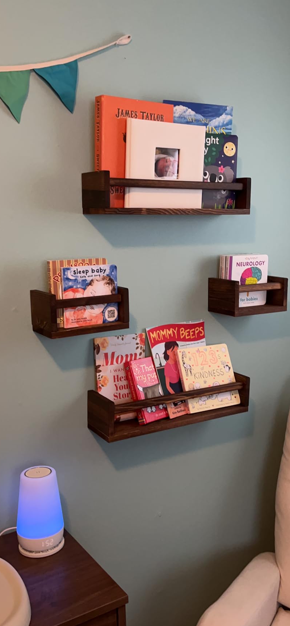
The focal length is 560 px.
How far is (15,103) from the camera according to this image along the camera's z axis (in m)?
1.36

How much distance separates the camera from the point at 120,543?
1724 millimetres

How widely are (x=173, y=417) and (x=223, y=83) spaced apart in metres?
1.03

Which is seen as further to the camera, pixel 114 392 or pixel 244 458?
pixel 244 458

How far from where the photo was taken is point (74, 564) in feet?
4.53

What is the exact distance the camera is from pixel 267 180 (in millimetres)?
1898

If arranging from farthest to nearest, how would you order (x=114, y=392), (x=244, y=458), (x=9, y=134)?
(x=244, y=458) → (x=114, y=392) → (x=9, y=134)

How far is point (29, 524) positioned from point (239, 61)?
148 cm

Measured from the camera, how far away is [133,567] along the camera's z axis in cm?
176

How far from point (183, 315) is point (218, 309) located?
0.37ft

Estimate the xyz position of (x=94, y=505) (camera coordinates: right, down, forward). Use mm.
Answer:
(-146, 556, 1654)

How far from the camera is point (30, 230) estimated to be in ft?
4.72

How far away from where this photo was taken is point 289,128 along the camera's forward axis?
1922mm

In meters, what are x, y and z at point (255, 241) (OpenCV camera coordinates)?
(0.38, -0.24, 1.92)

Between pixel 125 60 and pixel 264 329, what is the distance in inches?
39.5

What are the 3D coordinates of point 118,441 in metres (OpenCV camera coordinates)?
(-0.08, 0.38, 1.68)

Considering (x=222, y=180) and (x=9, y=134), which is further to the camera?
(x=222, y=180)

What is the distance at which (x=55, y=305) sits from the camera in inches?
53.7

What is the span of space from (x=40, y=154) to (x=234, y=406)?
943 mm

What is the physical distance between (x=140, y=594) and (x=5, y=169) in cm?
134

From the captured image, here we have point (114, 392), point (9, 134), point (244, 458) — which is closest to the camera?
point (9, 134)

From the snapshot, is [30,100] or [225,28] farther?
[225,28]

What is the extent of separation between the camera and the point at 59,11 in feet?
4.58
